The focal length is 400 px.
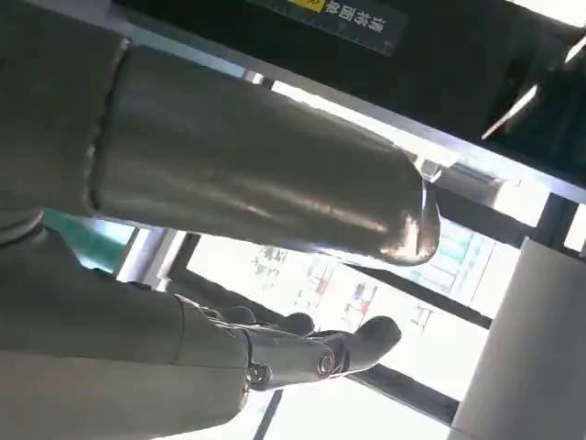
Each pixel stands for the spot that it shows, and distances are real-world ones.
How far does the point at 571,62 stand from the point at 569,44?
0.059 ft

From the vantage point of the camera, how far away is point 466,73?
0.381 meters

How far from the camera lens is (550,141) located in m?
0.369

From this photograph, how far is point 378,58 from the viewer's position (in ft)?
1.291

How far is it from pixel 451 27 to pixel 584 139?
0.166 meters

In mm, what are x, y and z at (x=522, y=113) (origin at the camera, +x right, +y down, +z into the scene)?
(220, -103, 373)

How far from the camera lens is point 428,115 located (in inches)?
15.25

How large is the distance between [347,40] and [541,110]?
200mm

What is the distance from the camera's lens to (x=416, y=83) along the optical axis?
0.388 metres

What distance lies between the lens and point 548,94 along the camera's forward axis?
0.370m

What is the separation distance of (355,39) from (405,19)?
0.052m

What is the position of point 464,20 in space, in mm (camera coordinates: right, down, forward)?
(169, -196, 383)

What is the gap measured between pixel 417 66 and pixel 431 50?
20mm

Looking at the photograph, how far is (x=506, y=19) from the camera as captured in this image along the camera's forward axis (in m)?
0.378

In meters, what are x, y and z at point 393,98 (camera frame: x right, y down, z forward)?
(0.100, -0.121, 0.392)

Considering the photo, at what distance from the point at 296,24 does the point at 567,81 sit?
0.885 feet

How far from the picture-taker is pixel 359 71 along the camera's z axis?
0.396 m

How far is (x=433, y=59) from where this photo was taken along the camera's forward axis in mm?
386
